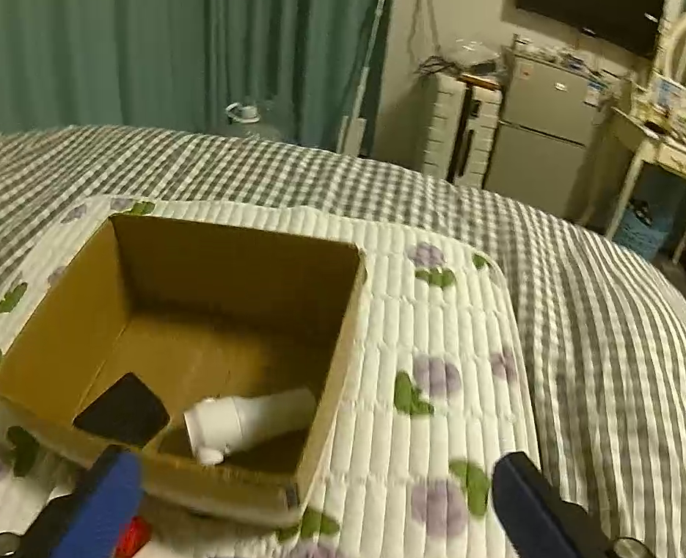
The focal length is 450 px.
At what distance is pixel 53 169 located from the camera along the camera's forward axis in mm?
572

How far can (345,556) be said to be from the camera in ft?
0.874

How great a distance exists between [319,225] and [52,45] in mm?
1249

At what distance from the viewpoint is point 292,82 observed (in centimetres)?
220.2

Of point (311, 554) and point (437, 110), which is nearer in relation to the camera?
point (311, 554)

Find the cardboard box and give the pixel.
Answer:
(313,452)

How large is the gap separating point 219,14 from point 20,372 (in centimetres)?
227.3

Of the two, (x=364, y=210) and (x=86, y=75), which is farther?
(x=86, y=75)

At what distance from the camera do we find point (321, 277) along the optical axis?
1.172ft

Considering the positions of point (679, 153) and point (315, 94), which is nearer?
point (679, 153)

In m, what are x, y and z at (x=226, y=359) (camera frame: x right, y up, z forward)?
(-0.102, -0.070, 0.384)

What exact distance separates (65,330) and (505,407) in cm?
37.2

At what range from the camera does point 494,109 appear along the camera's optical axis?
167.5 cm

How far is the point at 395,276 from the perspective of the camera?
47.5 cm

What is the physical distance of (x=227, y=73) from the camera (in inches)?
86.06

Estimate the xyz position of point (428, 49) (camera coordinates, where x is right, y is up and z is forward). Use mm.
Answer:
(416, 1109, 1956)

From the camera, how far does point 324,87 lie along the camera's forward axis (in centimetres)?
220.5

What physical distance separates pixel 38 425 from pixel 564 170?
2057 mm
